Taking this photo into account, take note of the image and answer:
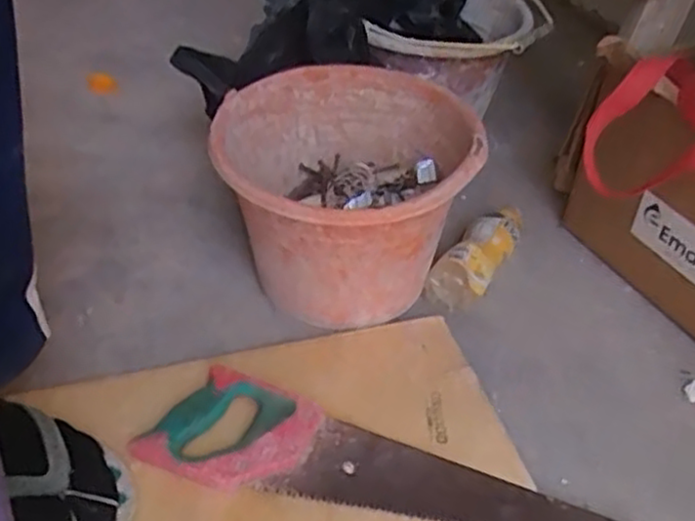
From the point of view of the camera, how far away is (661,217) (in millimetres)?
771

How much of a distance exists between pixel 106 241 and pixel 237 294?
19.3 cm

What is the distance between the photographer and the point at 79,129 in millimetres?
1052

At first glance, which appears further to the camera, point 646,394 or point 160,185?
point 160,185

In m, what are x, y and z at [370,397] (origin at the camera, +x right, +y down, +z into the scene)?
(0.022, 0.131, 0.696)

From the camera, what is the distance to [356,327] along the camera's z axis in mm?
765

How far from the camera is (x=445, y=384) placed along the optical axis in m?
0.715

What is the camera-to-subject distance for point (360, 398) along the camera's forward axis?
69.6 centimetres

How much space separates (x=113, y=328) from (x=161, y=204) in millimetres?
223

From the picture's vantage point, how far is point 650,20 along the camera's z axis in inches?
34.03

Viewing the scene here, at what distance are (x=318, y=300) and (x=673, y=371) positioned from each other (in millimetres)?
376

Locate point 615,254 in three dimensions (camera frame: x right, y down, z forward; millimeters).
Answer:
(314, -7, 857)

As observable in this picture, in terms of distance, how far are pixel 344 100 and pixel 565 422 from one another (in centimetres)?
42.6

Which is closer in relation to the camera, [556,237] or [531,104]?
[556,237]

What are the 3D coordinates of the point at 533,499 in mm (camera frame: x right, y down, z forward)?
(159, 204, 623)

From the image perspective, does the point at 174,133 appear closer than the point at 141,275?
No

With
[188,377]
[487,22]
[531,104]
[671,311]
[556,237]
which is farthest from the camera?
[531,104]

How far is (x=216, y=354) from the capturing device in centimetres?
72.8

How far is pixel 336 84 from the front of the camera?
81.9 centimetres

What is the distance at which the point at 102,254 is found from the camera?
849 millimetres

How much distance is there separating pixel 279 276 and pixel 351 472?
0.211 metres

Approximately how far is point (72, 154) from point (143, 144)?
0.098 m

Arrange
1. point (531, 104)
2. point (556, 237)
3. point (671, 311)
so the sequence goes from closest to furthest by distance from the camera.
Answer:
point (671, 311) < point (556, 237) < point (531, 104)
